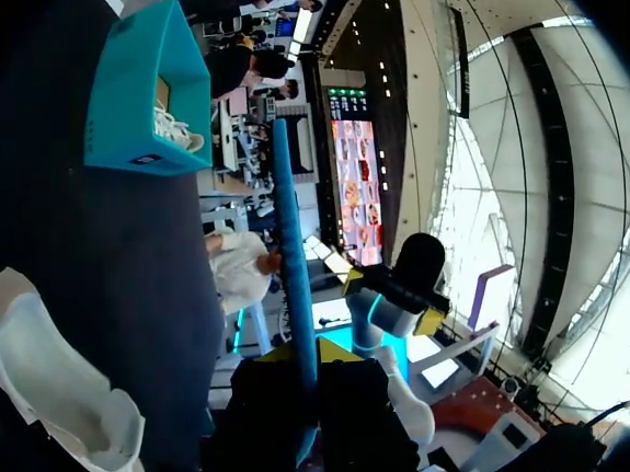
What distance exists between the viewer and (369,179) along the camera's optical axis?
23.070 ft

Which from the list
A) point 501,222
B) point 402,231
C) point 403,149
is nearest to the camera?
point 501,222

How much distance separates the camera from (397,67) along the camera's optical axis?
491.0cm

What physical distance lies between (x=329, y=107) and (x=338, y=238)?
4270 millimetres

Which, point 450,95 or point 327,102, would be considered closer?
point 450,95

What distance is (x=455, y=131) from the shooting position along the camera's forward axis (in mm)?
4714

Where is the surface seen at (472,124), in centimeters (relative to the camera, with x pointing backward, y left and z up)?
(-420.6, -383.9, 278.4)

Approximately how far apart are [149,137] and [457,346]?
2.64m

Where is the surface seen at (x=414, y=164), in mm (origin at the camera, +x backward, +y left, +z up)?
(-5400, -2563, 1858)

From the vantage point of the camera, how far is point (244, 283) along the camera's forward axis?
143.0cm

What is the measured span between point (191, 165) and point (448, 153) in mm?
6264

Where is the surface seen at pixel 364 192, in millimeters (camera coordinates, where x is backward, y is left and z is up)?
(-7085, -1543, 1381)

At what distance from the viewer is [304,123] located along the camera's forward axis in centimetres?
706.4

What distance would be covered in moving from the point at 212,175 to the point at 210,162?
1.94 m

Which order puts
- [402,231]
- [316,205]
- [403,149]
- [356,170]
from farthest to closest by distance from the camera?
[316,205]
[356,170]
[402,231]
[403,149]

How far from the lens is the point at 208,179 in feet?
7.43

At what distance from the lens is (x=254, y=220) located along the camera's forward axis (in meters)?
3.54

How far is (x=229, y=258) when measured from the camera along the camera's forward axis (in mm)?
1445

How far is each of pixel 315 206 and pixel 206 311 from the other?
275.62 inches

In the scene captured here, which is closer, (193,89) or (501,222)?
(193,89)

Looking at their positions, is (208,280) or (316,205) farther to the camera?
(316,205)

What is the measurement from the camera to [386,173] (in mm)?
6734

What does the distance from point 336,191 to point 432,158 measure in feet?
10.16
